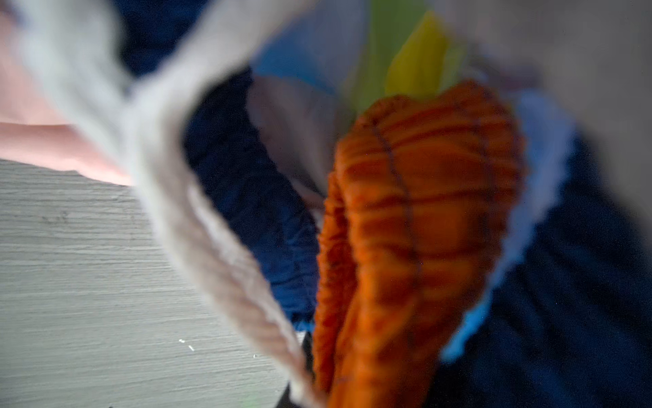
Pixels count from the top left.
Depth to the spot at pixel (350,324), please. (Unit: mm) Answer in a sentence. The spot at pixel (350,324) sits 83 mm from the camera.
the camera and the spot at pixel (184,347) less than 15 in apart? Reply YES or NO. YES
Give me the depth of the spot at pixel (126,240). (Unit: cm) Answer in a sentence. The spot at pixel (126,240) has a depth from the camera of 16.3 cm.
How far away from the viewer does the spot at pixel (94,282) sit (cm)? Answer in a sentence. The camera is separated from the spot at pixel (94,282) by 17.0 cm.
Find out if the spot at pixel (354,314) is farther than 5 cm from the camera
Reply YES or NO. YES
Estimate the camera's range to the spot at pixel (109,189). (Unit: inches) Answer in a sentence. The spot at pixel (109,189) is at a depth of 5.9 in.
